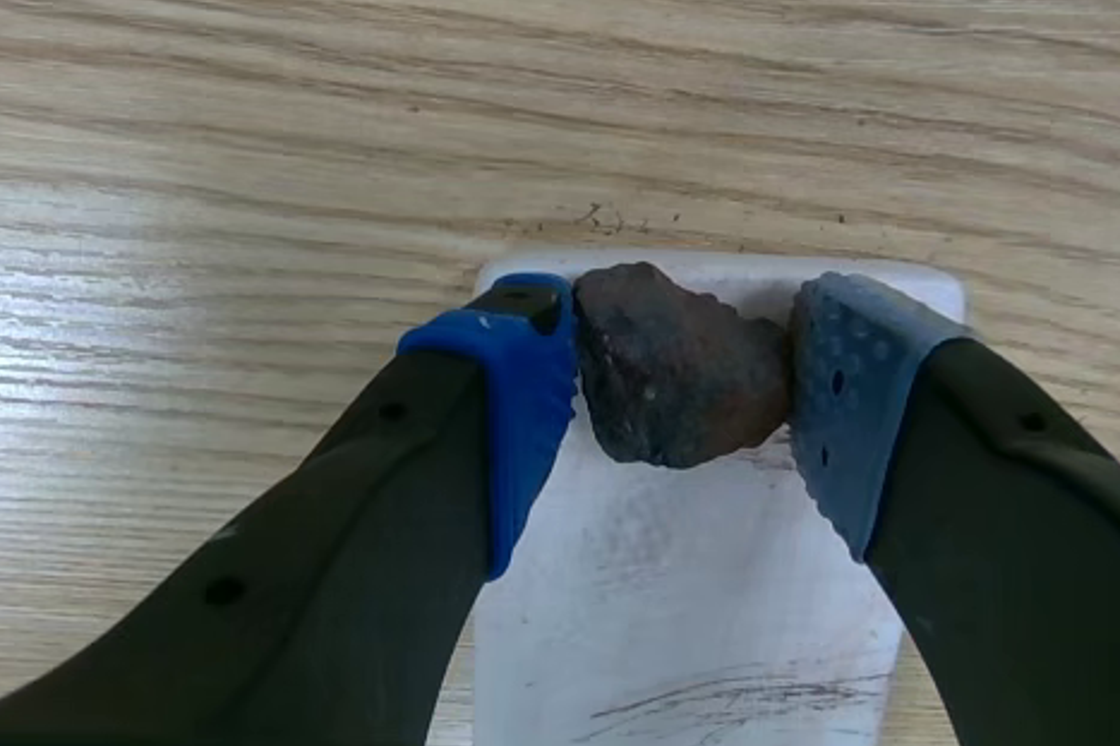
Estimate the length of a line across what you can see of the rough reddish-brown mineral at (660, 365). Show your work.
True span ≈ 2.9 cm
Endpoints: (581, 365), (790, 365)
Apparent span = 790 - 581 = 209 px
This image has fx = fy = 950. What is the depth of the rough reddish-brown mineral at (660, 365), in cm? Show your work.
Depth = focal length * true span / apparent span = 950 * 2.9 / 209 = 13.2 cm
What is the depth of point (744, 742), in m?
0.145
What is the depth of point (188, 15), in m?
0.110
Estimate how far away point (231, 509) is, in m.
0.136
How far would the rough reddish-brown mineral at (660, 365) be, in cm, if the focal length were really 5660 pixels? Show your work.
Depth = focal length * true span / apparent span = 5660 * 2.9 / 209 = 78.5 cm
